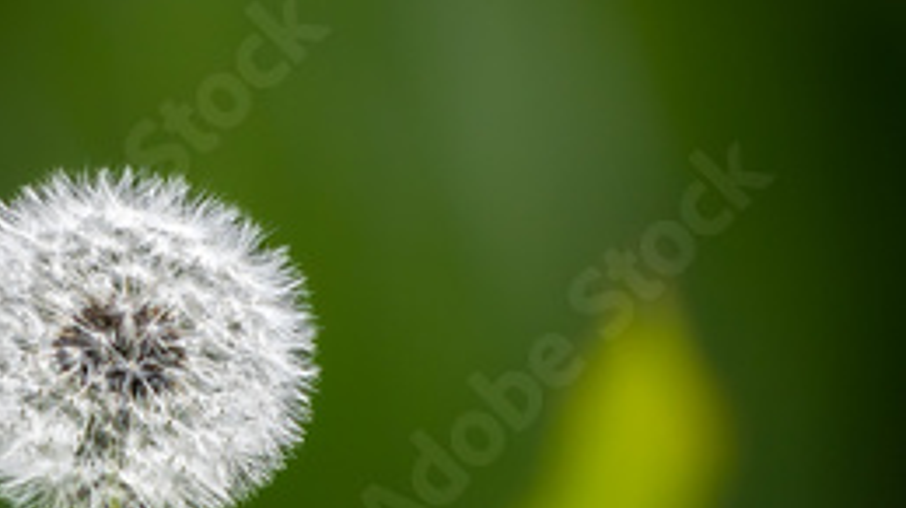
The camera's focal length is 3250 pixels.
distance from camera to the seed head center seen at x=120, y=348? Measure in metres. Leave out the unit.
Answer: 0.391
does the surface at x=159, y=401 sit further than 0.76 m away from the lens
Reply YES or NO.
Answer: NO
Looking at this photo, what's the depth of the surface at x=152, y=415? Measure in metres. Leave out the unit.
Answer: 0.388
